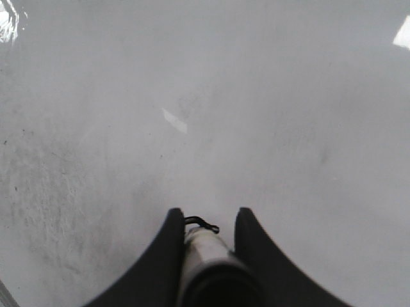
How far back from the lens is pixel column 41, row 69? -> 9.2 in
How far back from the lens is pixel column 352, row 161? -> 5.8 in
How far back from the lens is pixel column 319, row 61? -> 6.2 in
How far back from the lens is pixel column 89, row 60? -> 8.5 in
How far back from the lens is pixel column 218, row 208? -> 6.8 in
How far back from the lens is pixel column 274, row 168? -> 6.4 in
